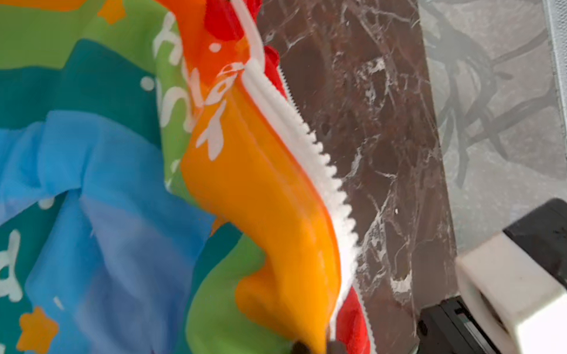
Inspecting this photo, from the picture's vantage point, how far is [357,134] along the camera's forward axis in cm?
49.2

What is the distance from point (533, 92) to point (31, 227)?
713 millimetres

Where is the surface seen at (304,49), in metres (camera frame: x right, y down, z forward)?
(0.024, -0.132, 0.424)

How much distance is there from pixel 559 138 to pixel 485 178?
141 millimetres

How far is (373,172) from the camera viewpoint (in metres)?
0.51

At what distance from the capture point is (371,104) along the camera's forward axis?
0.52 metres

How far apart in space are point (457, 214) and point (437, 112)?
0.20 metres

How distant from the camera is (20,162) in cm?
20.8

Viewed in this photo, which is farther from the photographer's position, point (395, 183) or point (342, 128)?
point (395, 183)

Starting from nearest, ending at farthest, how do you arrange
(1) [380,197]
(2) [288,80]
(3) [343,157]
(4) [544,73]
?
(2) [288,80], (3) [343,157], (1) [380,197], (4) [544,73]

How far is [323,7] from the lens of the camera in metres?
0.46

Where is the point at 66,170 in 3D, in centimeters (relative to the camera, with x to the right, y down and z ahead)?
(-11.0, -0.4, 21.6)

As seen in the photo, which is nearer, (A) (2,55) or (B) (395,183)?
(A) (2,55)

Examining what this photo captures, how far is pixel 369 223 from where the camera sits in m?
0.50

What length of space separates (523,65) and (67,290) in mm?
709

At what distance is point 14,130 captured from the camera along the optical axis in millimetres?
211

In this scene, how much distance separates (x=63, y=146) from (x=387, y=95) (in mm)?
444

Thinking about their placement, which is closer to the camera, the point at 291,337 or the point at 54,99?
the point at 291,337

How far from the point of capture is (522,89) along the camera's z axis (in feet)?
2.11

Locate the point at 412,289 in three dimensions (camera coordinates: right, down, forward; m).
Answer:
(0.188, 0.149, 0.569)

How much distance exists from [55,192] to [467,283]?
0.20 metres

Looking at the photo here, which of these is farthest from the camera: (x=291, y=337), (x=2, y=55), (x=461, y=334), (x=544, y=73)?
(x=544, y=73)

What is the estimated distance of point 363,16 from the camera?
0.52 meters
